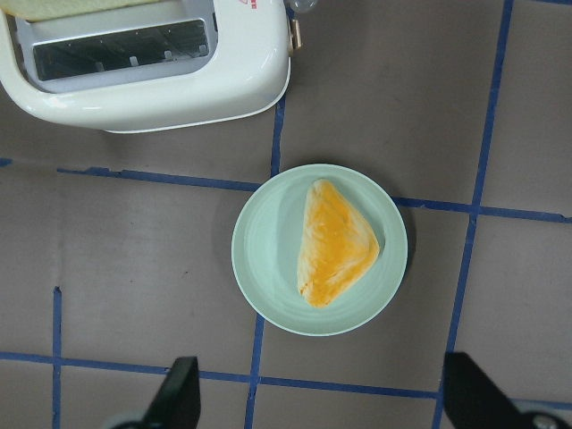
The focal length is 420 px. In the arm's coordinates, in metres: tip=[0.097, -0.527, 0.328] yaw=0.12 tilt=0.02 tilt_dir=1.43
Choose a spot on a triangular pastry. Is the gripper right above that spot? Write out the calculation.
Triangular pastry: at (340, 246)
Going straight down, the gripper lands at: (297, 238)
Offset right in the image ≈ 0.044 m
Offset up in the image ≈ -0.002 m
Image right, in the arm's axes = (cos(yaw), sin(yaw)) = (cos(0.12), sin(0.12)) = (0.993, 0.120)
Image up, in the arm's axes = (-sin(yaw), cos(yaw)) = (-0.120, 0.993)
Move = offset right × image right + offset up × image up = 0.044 × (0.993, 0.120) + (-0.002) × (-0.120, 0.993) = (0.044, 0.003) m
Target = tip + move = (0.097, -0.527) + (0.044, 0.003) = (0.141, -0.524) m
Length of the move = √(0.044² + 0.003²) = 0.044 m
Lined up (within 0.02 m)? 0.044 ≥ 0.02, so no
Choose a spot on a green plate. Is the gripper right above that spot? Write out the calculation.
Green plate: at (266, 237)
Going straight down, the gripper lands at: (297, 238)
Offset right in the image ≈ -0.036 m
Offset up in the image ≈ 0.003 m
Image right, in the arm's axes = (cos(yaw), sin(yaw)) = (cos(0.12), sin(0.12)) = (0.993, 0.120)
Image up, in the arm's axes = (-sin(yaw), cos(yaw)) = (-0.120, 0.993)
Move = offset right × image right + offset up × image up = -0.036 × (0.993, 0.120) + 0.003 × (-0.120, 0.993) = (-0.036, -0.001) m
Target = tip + move = (0.097, -0.527) + (-0.036, -0.001) = (0.061, -0.528) m
Length of the move = √((-0.036)² + (-0.001)²) = 0.036 m
Lined up (within 0.02 m)? 0.036 ≥ 0.02, so no
